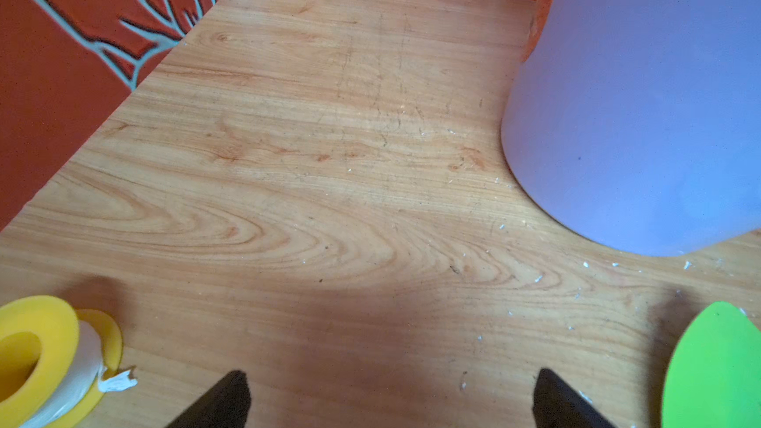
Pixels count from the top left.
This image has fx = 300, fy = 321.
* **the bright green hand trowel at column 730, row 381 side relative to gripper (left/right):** right
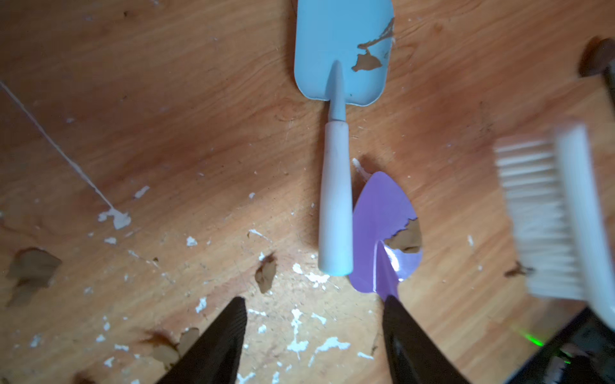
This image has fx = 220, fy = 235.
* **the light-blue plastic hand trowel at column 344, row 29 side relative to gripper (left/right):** right
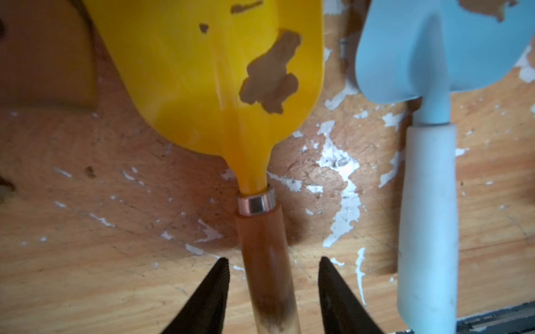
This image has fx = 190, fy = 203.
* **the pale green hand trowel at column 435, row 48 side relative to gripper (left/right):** right
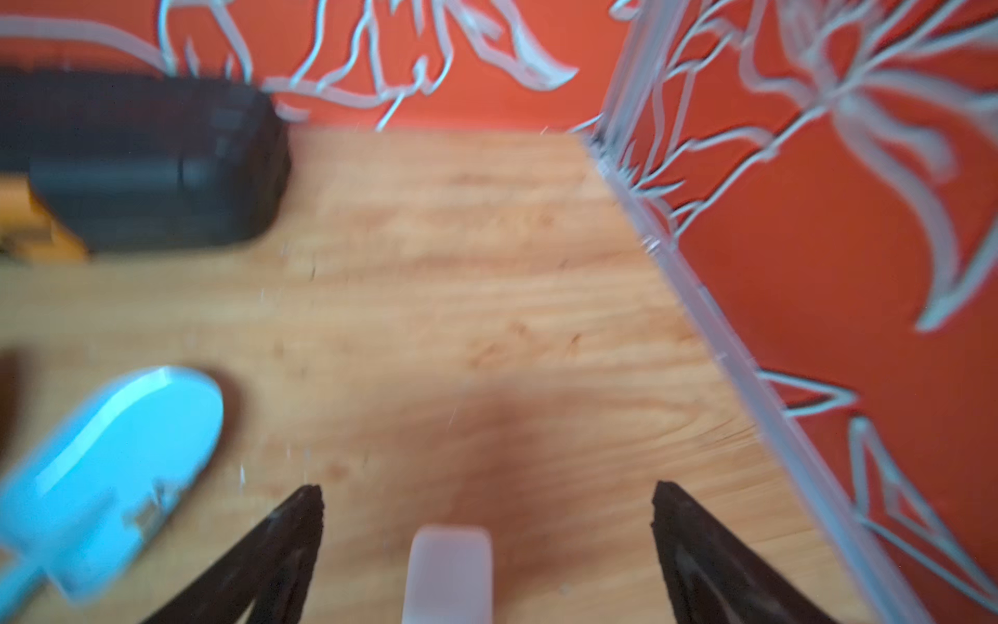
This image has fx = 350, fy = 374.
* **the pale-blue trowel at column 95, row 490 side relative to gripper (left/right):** left
